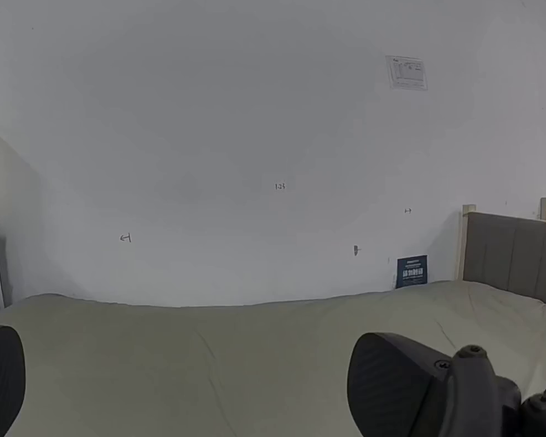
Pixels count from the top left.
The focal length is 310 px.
what depth is the point at (453, 271) at
No need to be exact.

I'd say 1.48 m.

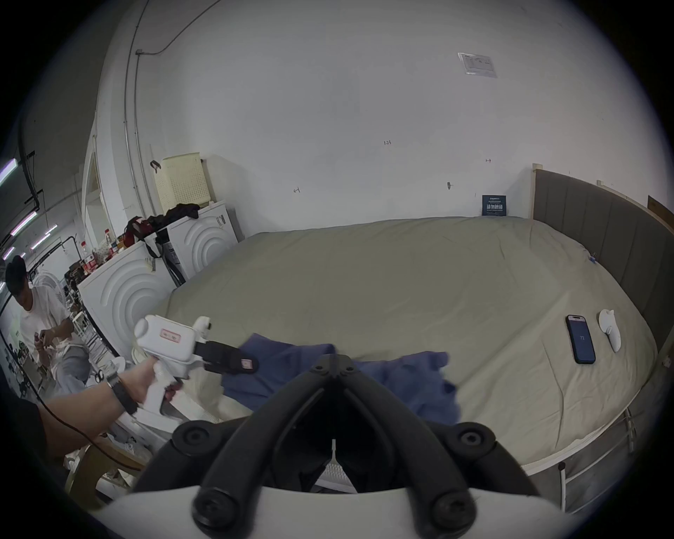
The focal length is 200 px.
what depth is the point at (261, 318) at
No need to be exact.

I'd say 0.55 m.

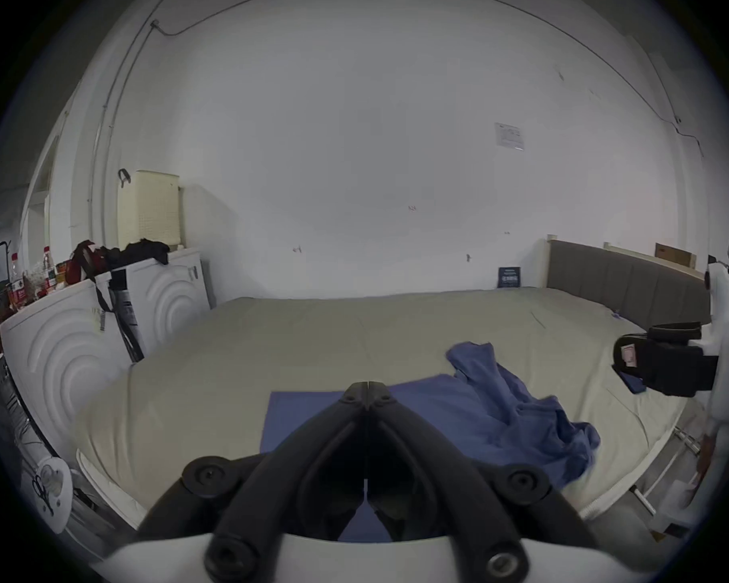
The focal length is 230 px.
what depth is the point at (183, 215) at
No need to be exact.

I'd say 1.15 m.

